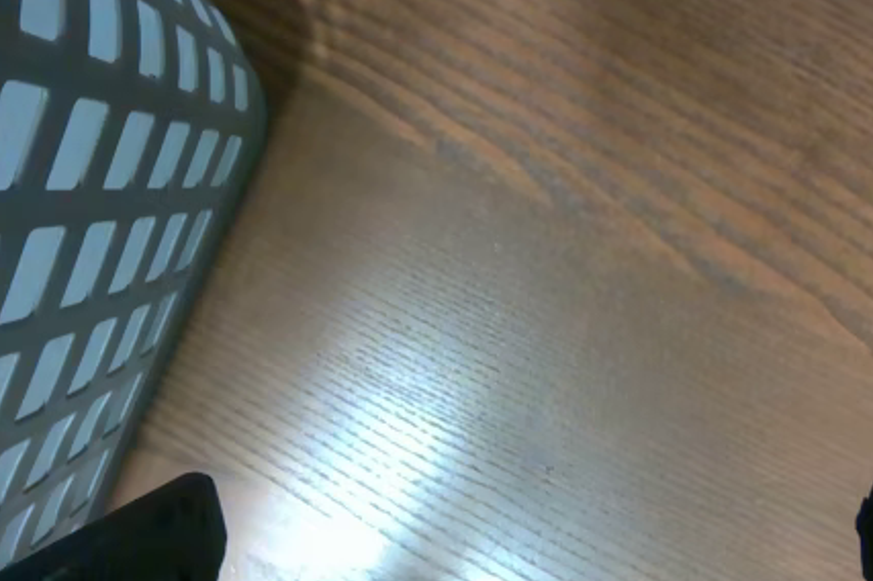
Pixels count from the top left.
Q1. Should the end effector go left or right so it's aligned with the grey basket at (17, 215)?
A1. Hmm, left.

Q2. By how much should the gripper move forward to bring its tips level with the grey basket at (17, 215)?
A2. The grey basket at (17, 215): 2.8 inches.

